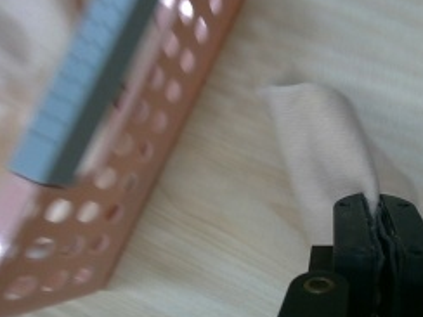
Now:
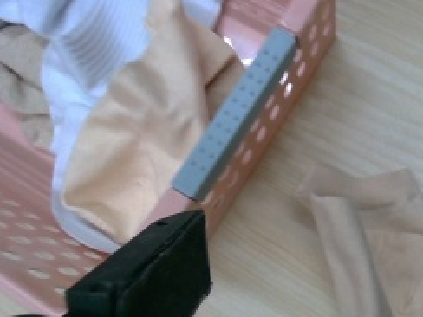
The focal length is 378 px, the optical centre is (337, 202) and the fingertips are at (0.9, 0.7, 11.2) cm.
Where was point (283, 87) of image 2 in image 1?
[192, 25]
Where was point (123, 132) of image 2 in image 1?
out of view
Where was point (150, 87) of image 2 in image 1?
out of view
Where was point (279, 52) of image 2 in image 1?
out of view
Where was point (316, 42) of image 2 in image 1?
out of view
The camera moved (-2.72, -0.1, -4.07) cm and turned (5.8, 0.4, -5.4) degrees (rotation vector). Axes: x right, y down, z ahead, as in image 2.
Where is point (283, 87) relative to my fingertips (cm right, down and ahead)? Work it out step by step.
Same point in image 1: (192, 25)
Lens distortion: small
Corrected for the turn = (192, 25) rotated by (-5.8, -0.4, 5.4) degrees = (210, 57)
Disparity in x = 210 - 283 = -73 px
Pixels from centre = 210 - 337 = -127 px
Depth = (focal length × move right - pixels from centre × move ahead) / disparity = (378 × (-2.72) - (-127) × (-4.07)) / (-73) = (-1028.16 - 516.89) / (-73) = -1545.05 / (-73) = 21.2 cm
Right of the camera = (x - centre x) × depth / focal length = (283 - 337) × 21.2 / 378 = -3.0 cm
Down from the camera = (y - centre y) × depth / focal length = (87 - 202) × 21.2 / 378 = -6.4 cm
Offset = (right, down, depth) - fingertips = (-3.0, -6.4, 21.2) - (0.9, 0.7, 11.2) = (-3.9, -7.1, 10.0) cm
Between the fingers? no
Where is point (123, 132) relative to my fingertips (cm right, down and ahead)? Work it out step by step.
Same point in image 1: out of view, so can't triangulate
Depth by eye ≈ 19.9 cm
Right of the camera = (x - centre x) × depth / focal length = (123 - 337) × 19.9 / 378 = -11.3 cm
Down from the camera = (y - centre y) × depth / focal length = (132 - 202) × 19.9 / 378 = -3.7 cm
Offset = (right, down, depth) - fingertips = (-11.3, -3.7, 19.9) - (0.9, 0.7, 11.2) = (-12.2, -4.4, 8.7) cm
Between the fingers? no
